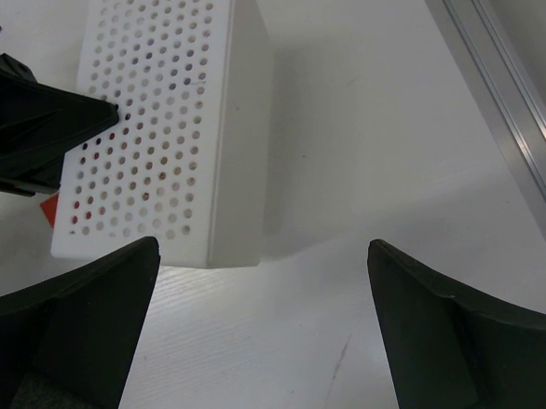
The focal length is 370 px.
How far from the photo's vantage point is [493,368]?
0.063 meters

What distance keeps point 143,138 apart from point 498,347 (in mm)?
204

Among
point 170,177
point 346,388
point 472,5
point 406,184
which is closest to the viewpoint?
point 170,177

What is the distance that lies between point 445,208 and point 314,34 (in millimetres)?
226

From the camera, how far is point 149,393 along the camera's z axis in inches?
13.46

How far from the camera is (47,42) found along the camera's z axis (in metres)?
0.397

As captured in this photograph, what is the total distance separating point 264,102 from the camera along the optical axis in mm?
334

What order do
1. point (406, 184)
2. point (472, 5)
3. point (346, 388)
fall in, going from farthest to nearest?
point (472, 5)
point (406, 184)
point (346, 388)

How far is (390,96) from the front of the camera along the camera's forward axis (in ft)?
1.224

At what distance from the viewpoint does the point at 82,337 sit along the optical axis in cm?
9.4

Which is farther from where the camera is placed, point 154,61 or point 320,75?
point 320,75

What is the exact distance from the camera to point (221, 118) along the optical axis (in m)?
0.212

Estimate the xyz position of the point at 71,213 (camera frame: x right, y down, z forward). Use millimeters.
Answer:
(-121, 6, 218)

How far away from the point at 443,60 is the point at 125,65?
0.315 m

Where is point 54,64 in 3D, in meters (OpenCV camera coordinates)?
(-0.238, -0.152, 0.393)

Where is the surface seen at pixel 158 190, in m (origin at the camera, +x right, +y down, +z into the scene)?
(-0.066, -0.008, 0.212)

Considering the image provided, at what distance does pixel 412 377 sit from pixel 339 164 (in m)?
0.279

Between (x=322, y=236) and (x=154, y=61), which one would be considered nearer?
(x=154, y=61)

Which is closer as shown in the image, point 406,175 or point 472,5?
point 406,175

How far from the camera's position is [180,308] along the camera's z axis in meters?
0.352

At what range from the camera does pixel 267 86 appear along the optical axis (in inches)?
13.64

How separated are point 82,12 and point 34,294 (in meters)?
0.421

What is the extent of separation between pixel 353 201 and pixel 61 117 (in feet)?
0.836
